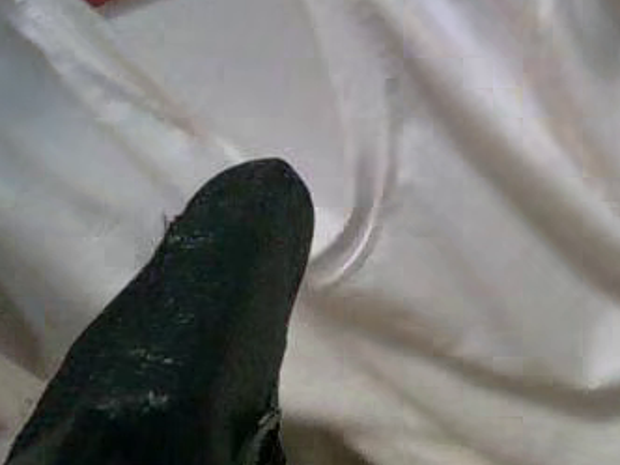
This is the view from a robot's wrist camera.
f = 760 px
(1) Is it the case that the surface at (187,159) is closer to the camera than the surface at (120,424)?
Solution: No.
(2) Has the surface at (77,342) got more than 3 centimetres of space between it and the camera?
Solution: Yes.
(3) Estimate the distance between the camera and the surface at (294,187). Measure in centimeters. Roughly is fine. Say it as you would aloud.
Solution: Ten centimetres.
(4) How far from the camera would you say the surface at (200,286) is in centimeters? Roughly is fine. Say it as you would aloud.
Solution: Seven centimetres.
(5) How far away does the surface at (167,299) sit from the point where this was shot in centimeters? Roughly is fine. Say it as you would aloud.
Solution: Seven centimetres.
